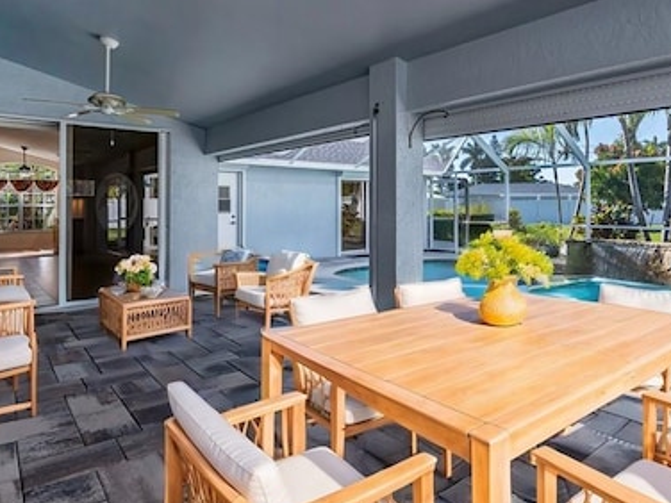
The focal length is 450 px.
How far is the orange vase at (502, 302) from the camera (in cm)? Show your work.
Edges: (502, 278), (502, 327)
Physical size ≈ 21.8 cm
Size in the image = 327 − 278 = 49 px
Distance from the camera = focal length × physical size ÷ size in the image = 450 × 21.8 ÷ 49 = 200.2 cm
